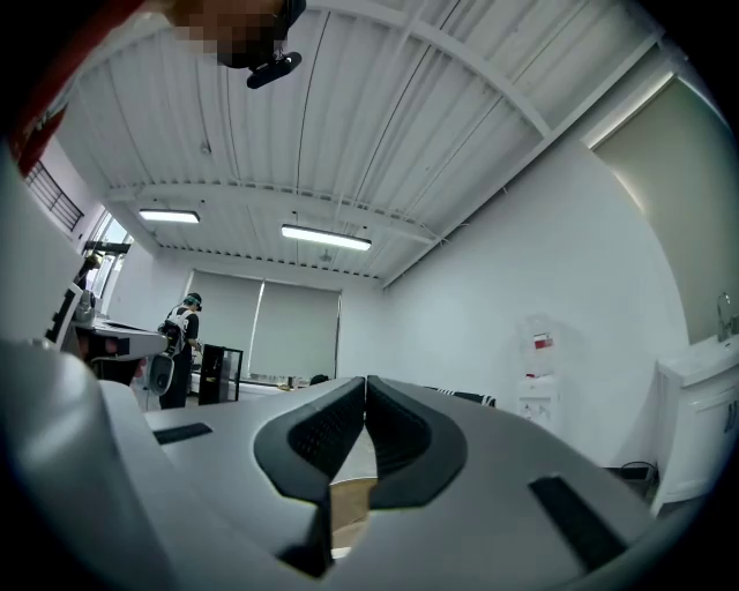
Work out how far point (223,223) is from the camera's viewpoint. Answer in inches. 89.0
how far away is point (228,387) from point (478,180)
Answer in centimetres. 457.5
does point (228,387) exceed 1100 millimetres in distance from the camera yes
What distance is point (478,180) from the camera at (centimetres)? 163.4
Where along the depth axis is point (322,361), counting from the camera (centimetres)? 336.2
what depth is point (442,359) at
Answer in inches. 85.7
